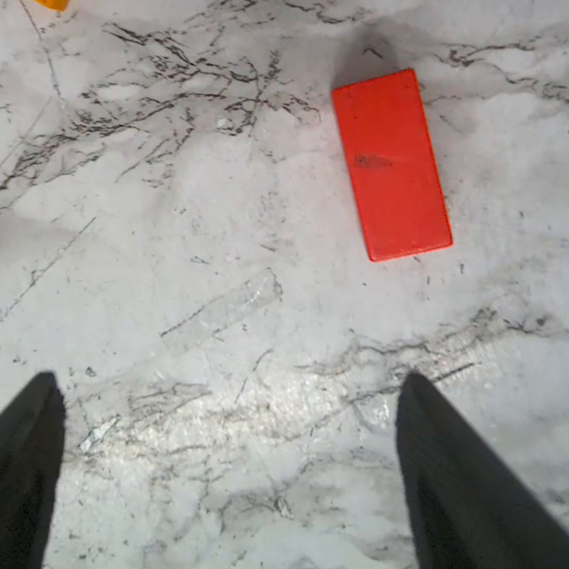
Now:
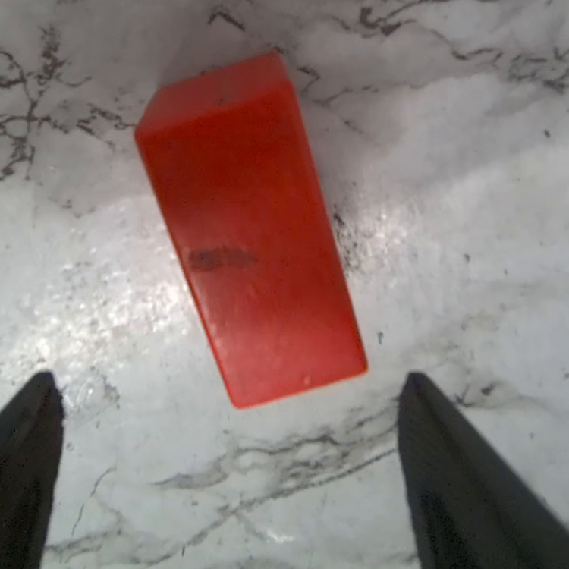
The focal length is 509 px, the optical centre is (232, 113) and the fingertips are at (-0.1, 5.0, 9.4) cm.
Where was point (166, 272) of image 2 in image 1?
[324, 204]
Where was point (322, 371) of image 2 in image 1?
[425, 239]
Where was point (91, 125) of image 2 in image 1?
[290, 107]
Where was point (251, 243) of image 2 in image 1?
[390, 154]
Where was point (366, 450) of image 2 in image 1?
[451, 360]
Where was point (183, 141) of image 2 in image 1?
[358, 93]
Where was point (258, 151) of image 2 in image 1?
[398, 101]
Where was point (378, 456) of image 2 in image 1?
[460, 367]
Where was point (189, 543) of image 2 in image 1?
[316, 427]
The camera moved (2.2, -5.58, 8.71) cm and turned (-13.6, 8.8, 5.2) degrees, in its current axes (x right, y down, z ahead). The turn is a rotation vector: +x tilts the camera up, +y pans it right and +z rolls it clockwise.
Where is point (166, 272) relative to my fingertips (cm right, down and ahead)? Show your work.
In image 1: (324, 204)
Lens distortion: small
Corrected for the turn = (324, 204) rotated by (13.6, -8.8, -5.2) degrees = (246, 77)
Shift in y = 77 - 272 = -195 px
Pixels from centre = 77 - 113 = -36 px
Depth = (focal length * move down - pixels from centre * move ahead) / shift = (509 * (-5.58) - (-36) * 8.71) / (-195) = (-2840.22 - (-313.56)) / (-195) = -2526.66 / (-195) = 13.0 cm
Right of the camera ≈ -1.7 cm
Down from the camera ≈ 3.8 cm
From the fingertips = (right, down, depth) - fingertips = (-1.7, 3.8, 13.0) - (-0.1, 5.0, 9.4) = (-1.6, -1.2, 3.6) cm
Is that point where the fingertips would close? no
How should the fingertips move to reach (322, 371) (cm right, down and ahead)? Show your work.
In image 1: (425, 239)
Lens distortion: small
Corrected for the turn = (425, 239) rotated by (13.6, -8.8, -5.2) degrees = (341, 100)
Shift in y = 100 - 371 = -271 px
Pixels from centre = 100 - 113 = -13 px
Depth = (focal length * move down - pixels from centre * move ahead) / shift = (509 * (-5.58) - (-13) * 8.71) / (-271) = (-2840.22 - (-113.23)) / (-271) = -2726.99 / (-271) = 10.1 cm
Right of the camera ≈ 1.8 cm
Down from the camera ≈ 4.8 cm
From the fingertips = (right, down, depth) - fingertips = (1.8, 4.8, 10.1) - (-0.1, 5.0, 9.4) = (1.9, -0.2, 0.7) cm
Is that point where the fingertips would close? maybe
